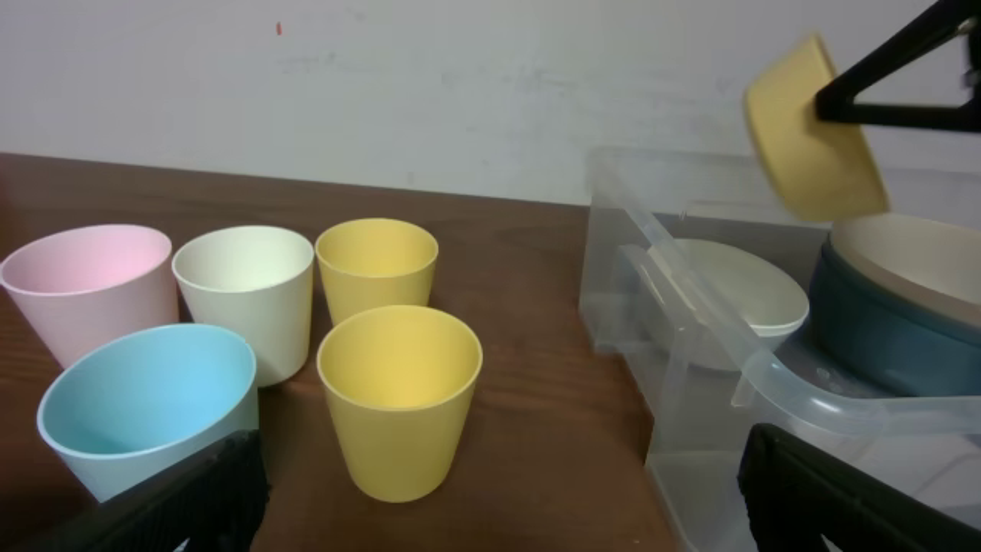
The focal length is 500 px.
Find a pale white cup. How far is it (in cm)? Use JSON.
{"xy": [242, 267], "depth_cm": 32.5}
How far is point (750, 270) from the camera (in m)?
0.402
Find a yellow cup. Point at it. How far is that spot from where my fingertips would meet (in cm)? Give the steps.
Where the fingertips would meet: at (489, 453), depth ≈ 9.5 cm
Yellow cup: at (400, 354), depth ≈ 27.2 cm
Ahead = object depth - fingertip depth = 27.2 - 9.5 = 17.7 cm
Right of the fingertips ≈ -5.0 cm
Down from the fingertips ≈ 0.9 cm
Total distance = √(ahead² + right² + down²) = √(17.7² + (-5.0)² + 0.9²) = 18.4 cm
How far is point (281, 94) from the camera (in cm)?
54.1
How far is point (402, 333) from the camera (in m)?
0.268
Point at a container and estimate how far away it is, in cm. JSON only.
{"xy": [669, 197], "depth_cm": 39.4}
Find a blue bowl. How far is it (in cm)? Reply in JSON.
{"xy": [911, 350], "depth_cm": 33.5}
